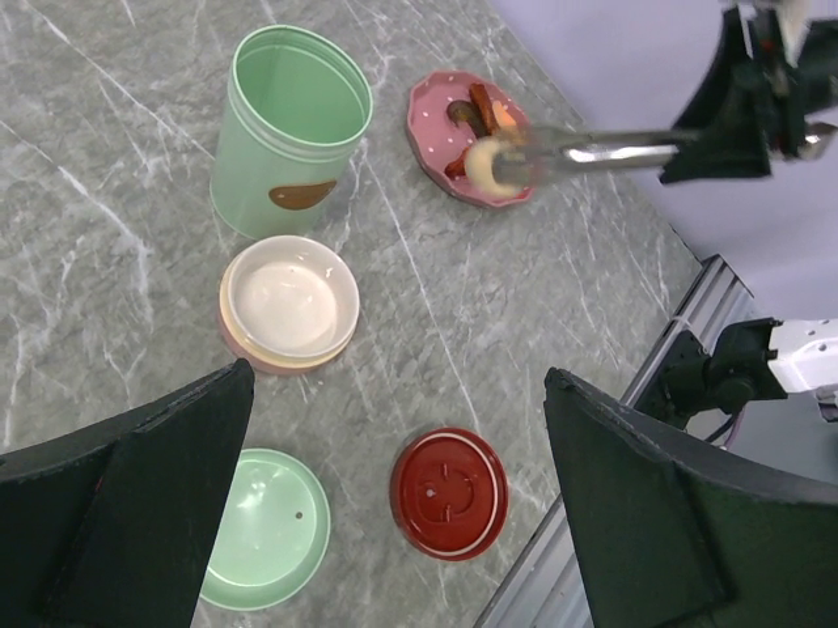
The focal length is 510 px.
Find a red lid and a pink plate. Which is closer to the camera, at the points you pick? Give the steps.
Red lid: pixel (449, 491), depth ≈ 48.0 cm
Pink plate: pixel (440, 110), depth ≈ 63.4 cm
Compare the depths: 48.0 < 63.4
Answer: red lid
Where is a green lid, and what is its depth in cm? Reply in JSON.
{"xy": [269, 529], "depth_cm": 39.4}
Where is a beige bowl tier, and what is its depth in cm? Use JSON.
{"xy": [290, 301], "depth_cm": 45.6}
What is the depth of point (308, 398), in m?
0.456
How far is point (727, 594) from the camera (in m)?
0.065
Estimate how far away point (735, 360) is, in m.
0.546
